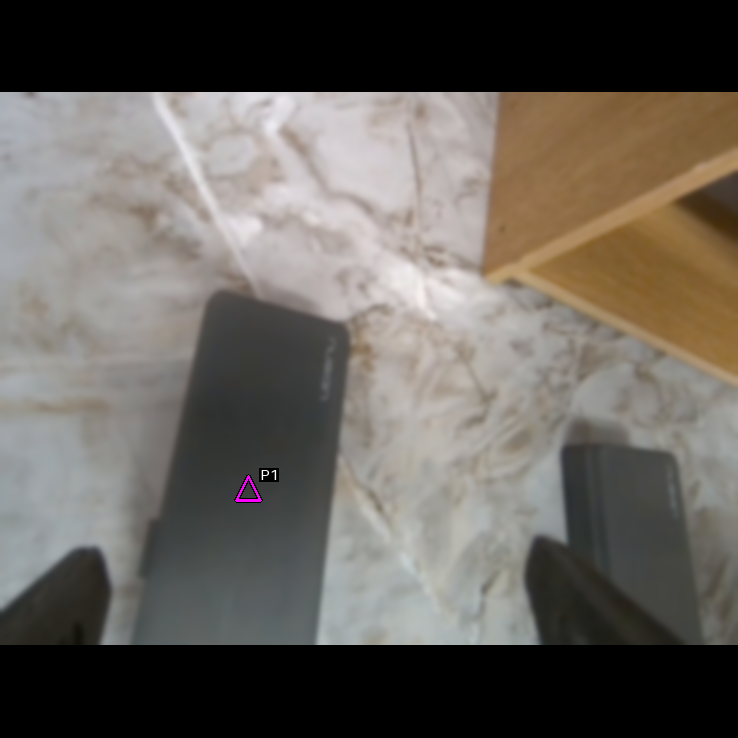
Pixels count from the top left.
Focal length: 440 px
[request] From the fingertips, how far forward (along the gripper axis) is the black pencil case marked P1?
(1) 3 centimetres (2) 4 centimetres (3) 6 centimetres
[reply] (3)
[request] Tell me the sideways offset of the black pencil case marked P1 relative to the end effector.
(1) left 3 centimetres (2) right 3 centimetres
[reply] (1)
